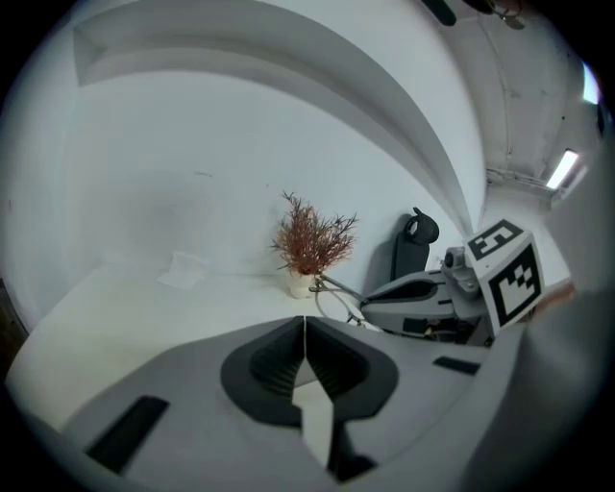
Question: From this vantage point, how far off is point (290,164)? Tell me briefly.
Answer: Roughly 381 millimeters.

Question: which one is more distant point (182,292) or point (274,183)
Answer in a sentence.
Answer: That would be point (274,183).

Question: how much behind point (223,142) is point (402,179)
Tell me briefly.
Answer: Something like 320 millimeters.

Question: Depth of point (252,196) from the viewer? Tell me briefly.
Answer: 367 millimeters.

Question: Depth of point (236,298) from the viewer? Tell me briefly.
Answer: 325 millimeters, roughly.

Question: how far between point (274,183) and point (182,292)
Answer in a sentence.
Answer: The distance is about 370 millimeters.

